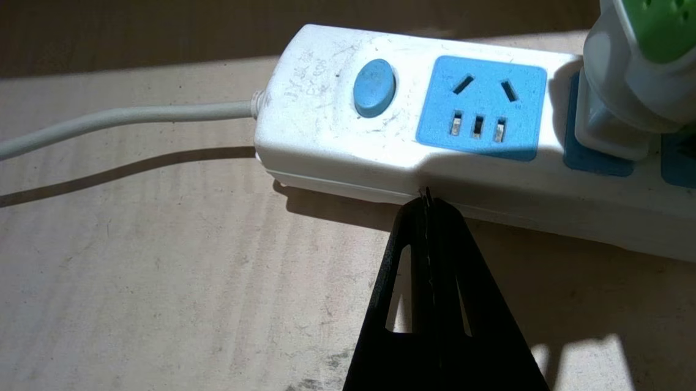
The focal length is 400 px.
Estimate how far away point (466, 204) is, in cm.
12.8
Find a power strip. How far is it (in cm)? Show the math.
Position in the image: (428, 123)
Edge pixels: (513, 225), (546, 52)
Size in pixels = sqrt((546 - 513)^2 + (225 - 52)^2) = 176 px
Actual size: about 5.4 cm
Distance from the camera = focal length * actual size / size in pixels = 400 * 5.4 / 176 = 12.3 cm
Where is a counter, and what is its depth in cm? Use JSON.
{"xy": [153, 275], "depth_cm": 15.3}
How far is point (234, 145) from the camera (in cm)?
17.6
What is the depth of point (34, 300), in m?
0.151
